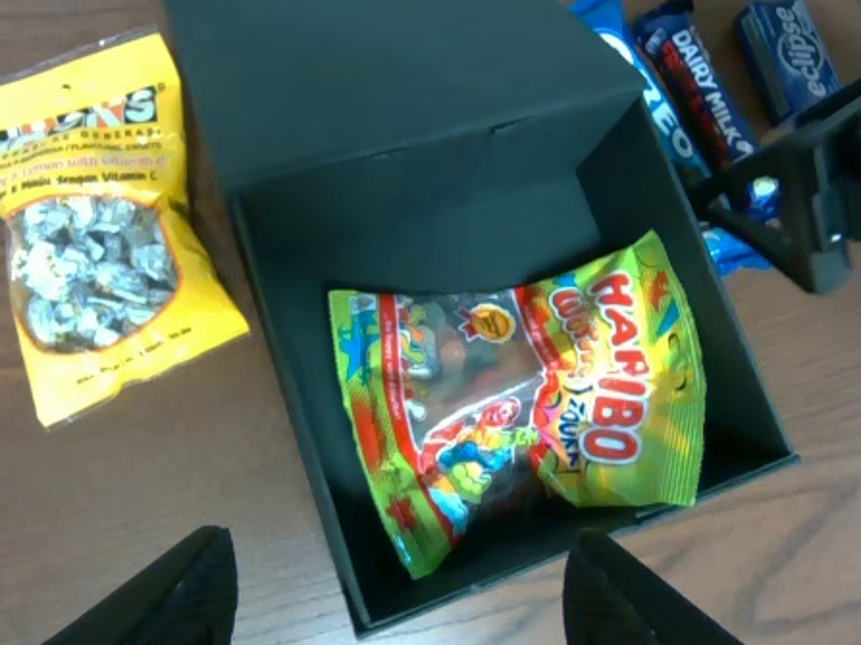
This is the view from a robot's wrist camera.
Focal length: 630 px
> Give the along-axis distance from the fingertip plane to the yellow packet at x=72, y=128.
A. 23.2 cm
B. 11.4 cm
A. 23.2 cm
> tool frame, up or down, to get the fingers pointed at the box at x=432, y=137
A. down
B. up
B. up
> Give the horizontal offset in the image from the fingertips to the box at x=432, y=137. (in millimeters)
Right by 16 mm
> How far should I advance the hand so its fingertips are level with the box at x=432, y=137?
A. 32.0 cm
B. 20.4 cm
B. 20.4 cm
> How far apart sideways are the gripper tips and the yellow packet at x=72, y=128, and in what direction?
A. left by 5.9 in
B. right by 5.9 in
A. left by 5.9 in
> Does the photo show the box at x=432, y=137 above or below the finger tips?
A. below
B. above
B. above
